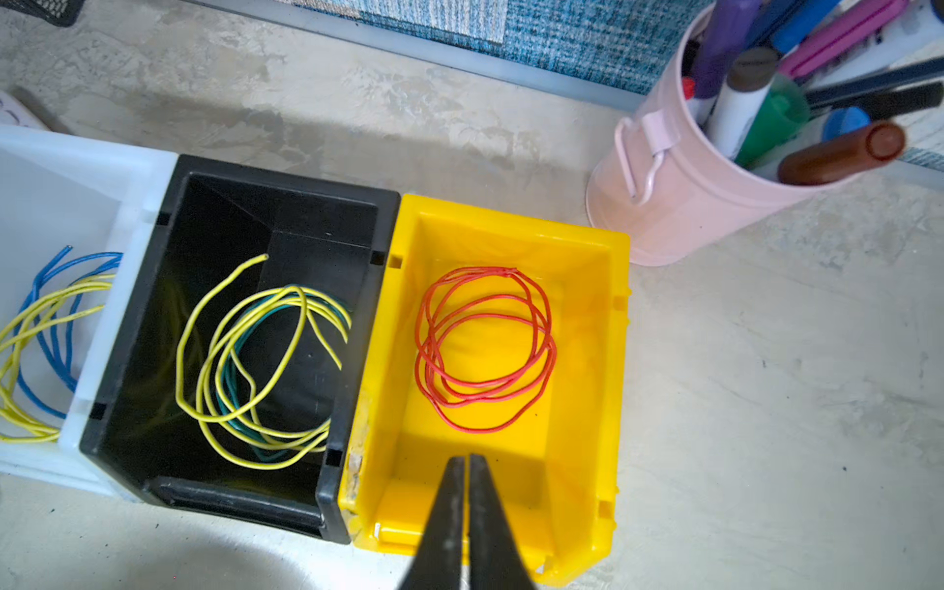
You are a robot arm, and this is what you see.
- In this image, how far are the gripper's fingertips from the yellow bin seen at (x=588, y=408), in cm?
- The yellow bin seen at (x=588, y=408) sits 10.3 cm from the gripper's fingertips.
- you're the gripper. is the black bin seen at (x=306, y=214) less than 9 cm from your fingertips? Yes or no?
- no
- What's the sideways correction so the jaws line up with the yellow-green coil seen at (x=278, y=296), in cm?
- The side offset from the fingertips to the yellow-green coil seen at (x=278, y=296) works out to 10.8 cm to the left.
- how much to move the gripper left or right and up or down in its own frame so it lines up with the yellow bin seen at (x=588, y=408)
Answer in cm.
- The alignment correction needed for the yellow bin seen at (x=588, y=408) in the end effector's frame is 6.5 cm to the right and 4.3 cm down.
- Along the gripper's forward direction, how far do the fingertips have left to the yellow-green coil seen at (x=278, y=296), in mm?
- Measured along the approach axis, the fingertips are short of the yellow-green coil seen at (x=278, y=296) by 111 mm.
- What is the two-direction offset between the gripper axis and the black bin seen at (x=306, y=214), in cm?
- In gripper coordinates, pointing the fingers straight at the black bin seen at (x=306, y=214) calls for a shift of 9.3 cm to the left and 3.7 cm up.
